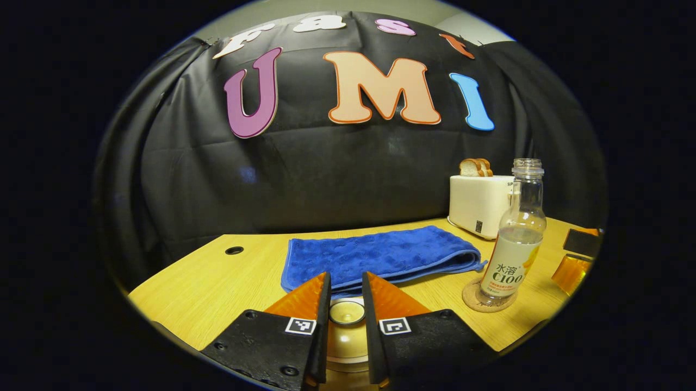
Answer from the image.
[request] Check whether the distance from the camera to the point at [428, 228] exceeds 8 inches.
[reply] yes
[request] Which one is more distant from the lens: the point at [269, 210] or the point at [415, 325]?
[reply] the point at [269, 210]
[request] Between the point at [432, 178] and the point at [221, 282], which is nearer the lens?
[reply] the point at [221, 282]
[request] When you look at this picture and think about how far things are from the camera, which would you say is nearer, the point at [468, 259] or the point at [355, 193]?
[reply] the point at [468, 259]
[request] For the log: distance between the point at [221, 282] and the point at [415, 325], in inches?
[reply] 12.8 inches
